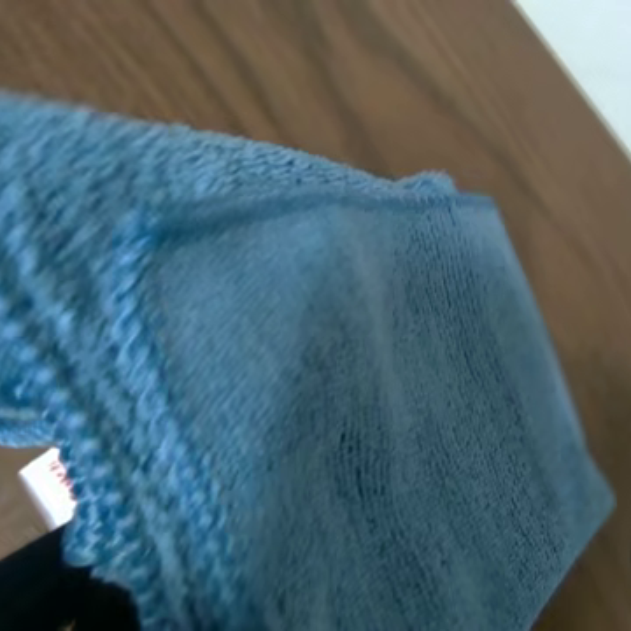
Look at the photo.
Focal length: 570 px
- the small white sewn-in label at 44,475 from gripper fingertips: 0.09 meters.
